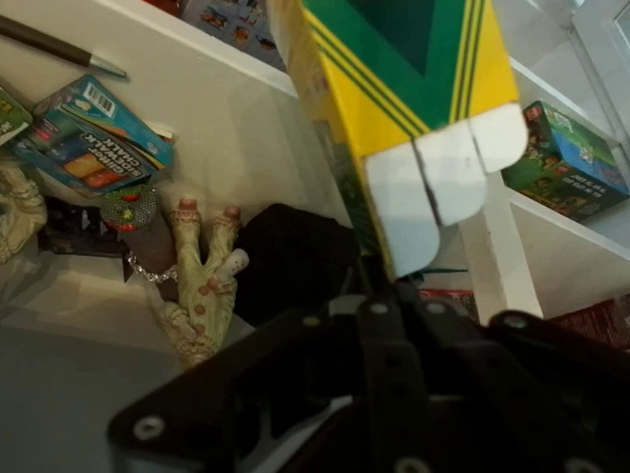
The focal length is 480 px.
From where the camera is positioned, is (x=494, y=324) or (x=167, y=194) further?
(x=167, y=194)

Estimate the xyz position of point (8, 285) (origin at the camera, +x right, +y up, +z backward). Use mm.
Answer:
(-362, -58, -552)

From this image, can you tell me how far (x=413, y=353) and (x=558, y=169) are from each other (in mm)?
721

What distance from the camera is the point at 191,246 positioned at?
0.474 m

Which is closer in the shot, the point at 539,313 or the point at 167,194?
the point at 539,313

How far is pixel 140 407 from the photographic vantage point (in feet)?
0.291

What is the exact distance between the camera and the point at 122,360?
590 millimetres

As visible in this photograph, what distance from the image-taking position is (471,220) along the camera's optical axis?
1.358 ft

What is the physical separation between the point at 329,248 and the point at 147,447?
417 mm

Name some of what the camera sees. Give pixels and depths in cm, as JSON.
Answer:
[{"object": "yellow-and-green cardboard box", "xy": [399, 125], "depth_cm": 13.4}]

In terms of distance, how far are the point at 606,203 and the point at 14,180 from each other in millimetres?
845

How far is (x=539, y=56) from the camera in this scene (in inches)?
40.75

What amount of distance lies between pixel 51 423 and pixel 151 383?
0.119 m

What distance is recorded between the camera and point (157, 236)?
1.455 feet

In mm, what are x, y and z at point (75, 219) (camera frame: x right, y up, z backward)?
(-243, 17, -477)

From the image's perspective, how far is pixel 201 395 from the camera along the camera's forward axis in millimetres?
92

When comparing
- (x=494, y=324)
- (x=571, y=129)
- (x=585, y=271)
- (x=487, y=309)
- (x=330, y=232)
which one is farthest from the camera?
(x=571, y=129)

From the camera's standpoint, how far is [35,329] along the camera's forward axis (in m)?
0.549
